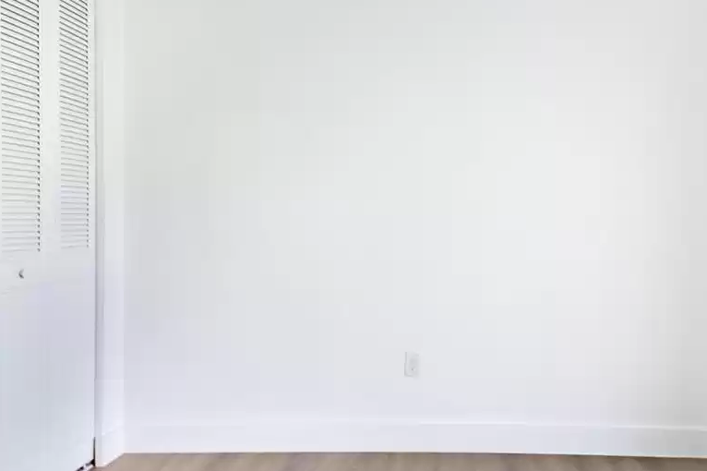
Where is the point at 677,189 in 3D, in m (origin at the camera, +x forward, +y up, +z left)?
(2.35, 0.22, -1.55)

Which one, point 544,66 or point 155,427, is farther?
point 155,427

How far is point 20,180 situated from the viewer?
7.85 ft

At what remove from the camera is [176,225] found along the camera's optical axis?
288cm

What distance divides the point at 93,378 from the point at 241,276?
0.74 meters

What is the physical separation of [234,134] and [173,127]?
29 cm

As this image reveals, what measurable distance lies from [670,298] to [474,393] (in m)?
1.04

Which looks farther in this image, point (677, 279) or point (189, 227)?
point (189, 227)

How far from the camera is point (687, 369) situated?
2393mm

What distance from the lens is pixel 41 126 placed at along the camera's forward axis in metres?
2.48

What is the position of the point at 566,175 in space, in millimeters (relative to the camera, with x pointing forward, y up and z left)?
(2471, 293, -1034)

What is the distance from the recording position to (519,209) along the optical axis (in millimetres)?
2535

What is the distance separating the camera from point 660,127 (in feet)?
7.70

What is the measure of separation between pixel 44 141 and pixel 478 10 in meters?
1.92

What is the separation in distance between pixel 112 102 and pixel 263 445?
1749 millimetres

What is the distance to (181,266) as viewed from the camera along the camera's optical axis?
288cm

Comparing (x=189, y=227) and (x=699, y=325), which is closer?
(x=699, y=325)

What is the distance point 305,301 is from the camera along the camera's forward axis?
278 centimetres

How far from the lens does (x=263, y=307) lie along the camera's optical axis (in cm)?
282

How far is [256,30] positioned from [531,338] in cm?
198

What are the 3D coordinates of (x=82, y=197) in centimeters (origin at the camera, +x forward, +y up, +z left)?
(271, 19, 113)
